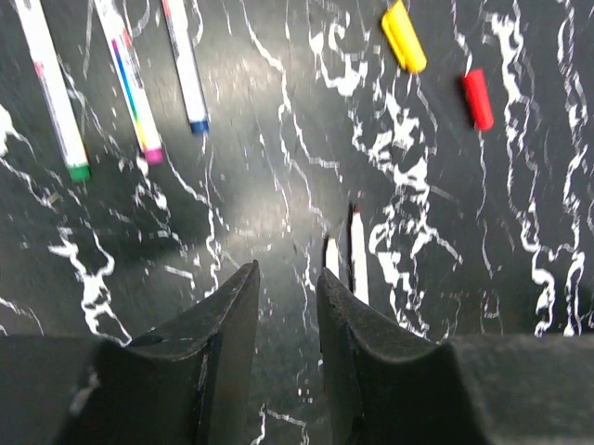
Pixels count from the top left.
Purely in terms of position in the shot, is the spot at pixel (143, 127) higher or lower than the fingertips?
higher
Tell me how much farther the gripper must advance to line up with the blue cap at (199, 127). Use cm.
approximately 8.9 cm
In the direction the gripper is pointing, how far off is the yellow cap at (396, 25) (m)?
approximately 0.152 m
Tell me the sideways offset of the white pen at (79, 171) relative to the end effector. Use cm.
10.6 cm left
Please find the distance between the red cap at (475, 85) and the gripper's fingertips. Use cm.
approximately 19.7 cm
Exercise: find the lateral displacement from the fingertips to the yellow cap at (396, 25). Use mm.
65 mm right
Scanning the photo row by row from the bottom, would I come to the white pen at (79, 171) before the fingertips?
no
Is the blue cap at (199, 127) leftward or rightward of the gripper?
left
